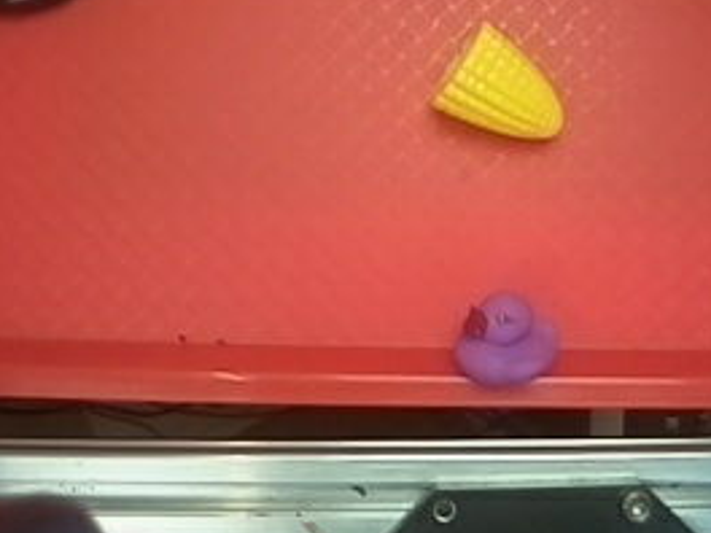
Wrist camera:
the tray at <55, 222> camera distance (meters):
0.320
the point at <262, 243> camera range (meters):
0.312
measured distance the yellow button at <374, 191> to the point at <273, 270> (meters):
not in view
